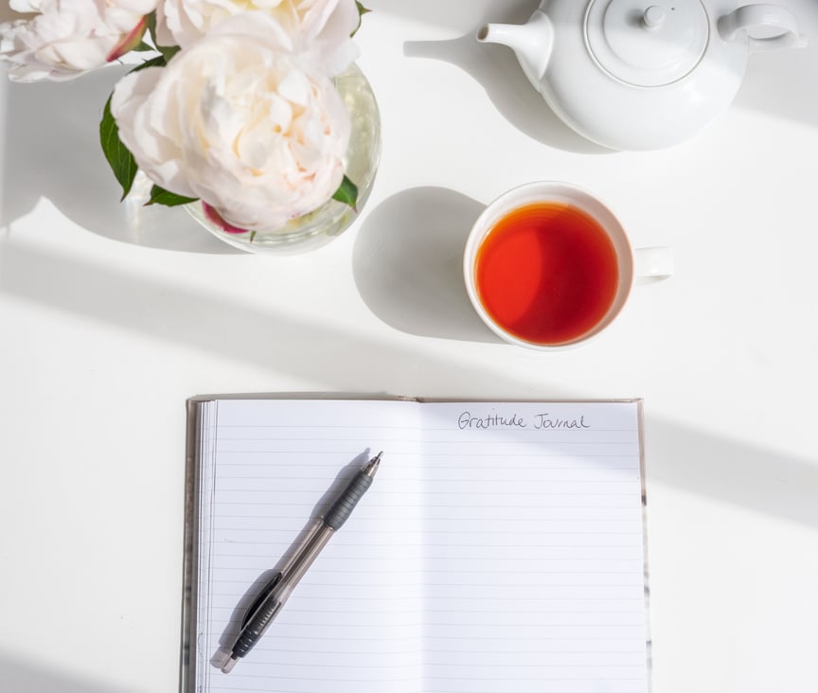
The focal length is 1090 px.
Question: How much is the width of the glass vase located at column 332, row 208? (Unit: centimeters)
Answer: approx. 10.1 centimeters

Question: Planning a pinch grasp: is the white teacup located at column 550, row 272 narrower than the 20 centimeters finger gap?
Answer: yes

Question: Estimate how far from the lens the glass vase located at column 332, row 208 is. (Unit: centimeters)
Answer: approx. 59.3 centimeters

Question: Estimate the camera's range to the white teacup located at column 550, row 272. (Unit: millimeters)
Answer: approx. 618 millimeters

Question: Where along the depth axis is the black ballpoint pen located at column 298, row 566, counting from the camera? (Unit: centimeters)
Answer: approx. 61.4 centimeters

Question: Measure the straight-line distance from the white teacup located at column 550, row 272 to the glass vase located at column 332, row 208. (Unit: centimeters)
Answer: approx. 12.8 centimeters

